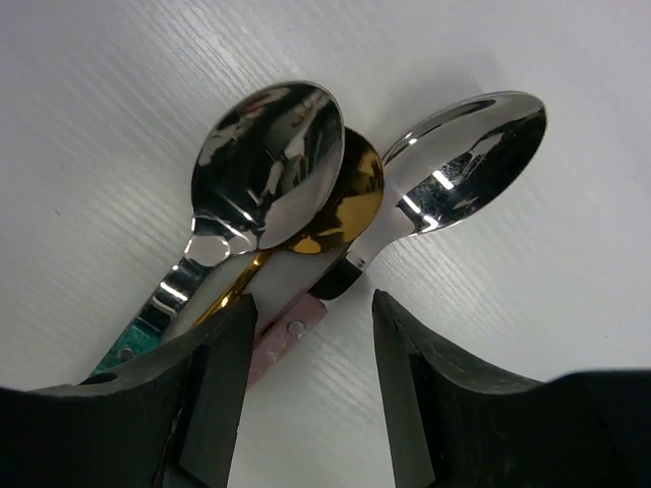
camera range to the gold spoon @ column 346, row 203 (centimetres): 12.7
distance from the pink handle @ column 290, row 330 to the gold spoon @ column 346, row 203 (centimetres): 5.3
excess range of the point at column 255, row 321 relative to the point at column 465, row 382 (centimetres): 7.7
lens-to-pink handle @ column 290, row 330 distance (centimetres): 14.8
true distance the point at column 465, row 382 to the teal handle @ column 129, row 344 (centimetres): 11.8
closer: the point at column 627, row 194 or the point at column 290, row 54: point at column 290, row 54
